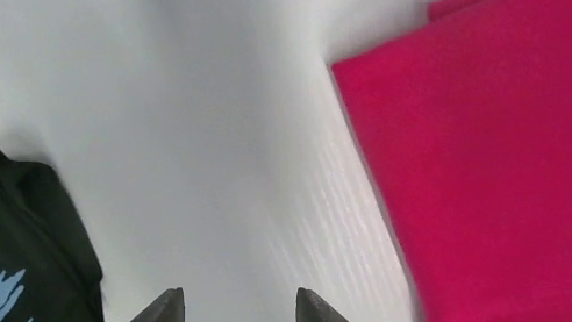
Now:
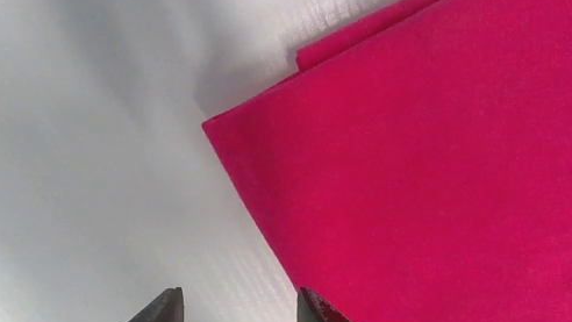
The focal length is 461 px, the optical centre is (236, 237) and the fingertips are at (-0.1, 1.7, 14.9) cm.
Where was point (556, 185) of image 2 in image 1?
out of view
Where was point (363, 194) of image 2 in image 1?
[472, 139]
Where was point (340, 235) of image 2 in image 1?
[444, 176]
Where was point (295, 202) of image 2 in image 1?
[407, 142]
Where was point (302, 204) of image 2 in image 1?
[413, 144]
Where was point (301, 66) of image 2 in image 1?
[432, 16]
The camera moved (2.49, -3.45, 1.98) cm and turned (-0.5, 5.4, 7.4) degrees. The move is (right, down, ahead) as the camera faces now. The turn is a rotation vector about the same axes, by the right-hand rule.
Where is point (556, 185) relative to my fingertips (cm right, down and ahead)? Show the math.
Same point in image 1: out of view, so can't triangulate
Estimated depth ≈ 16.4 cm
Right of the camera ≈ 11.7 cm
Down from the camera ≈ -1.9 cm
From the fingertips = (right, down, depth) − fingertips = (11.7, -1.9, 16.4) − (-0.1, 1.7, 14.9) = (11.8, -3.6, 1.5) cm
Between the fingers? no
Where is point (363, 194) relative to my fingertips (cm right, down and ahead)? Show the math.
Same point in image 1: (472, 139)
Lens distortion: small
Without the rotation = (472, 139) rotated by (0.5, -5.4, -7.4) degrees = (406, 113)
Disparity in y = 113 − 194 = -81 px
Pixels from centre = 113 − 237 = -124 px
Depth = (focal length × move down − pixels from centre × move ahead) / disparity = (461 × (-3.45) − (-124) × 1.98) / (-81) = (-1590.45 − (-245.52)) / (-81) = -1344.93 / (-81) = 16.6 cm
Right of the camera = (x − centre x) × depth / focal length = (363 − 236) × 16.6 / 461 = 4.6 cm
Down from the camera = (y − centre y) × depth / focal length = (194 − 237) × 16.6 / 461 = -1.5 cm
From the fingertips = (right, down, depth) − fingertips = (4.6, -1.5, 16.6) − (-0.1, 1.7, 14.9) = (4.7, -3.2, 1.7) cm
Between the fingers? no
